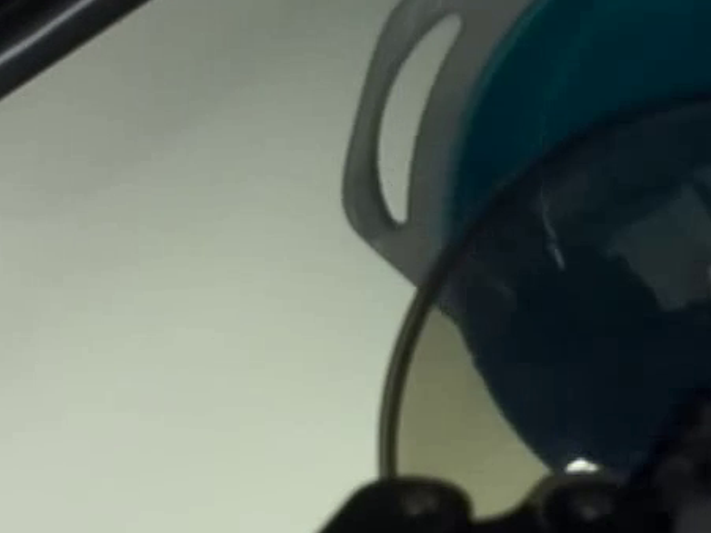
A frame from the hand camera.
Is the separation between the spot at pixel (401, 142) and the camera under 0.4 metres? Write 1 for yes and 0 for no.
1
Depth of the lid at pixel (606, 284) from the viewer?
0.180 metres
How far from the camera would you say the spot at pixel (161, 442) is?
0.315 metres
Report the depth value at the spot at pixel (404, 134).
0.206 metres
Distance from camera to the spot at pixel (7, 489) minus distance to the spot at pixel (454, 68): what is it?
0.138 metres
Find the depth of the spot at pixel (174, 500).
0.319 metres
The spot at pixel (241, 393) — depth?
0.306 metres
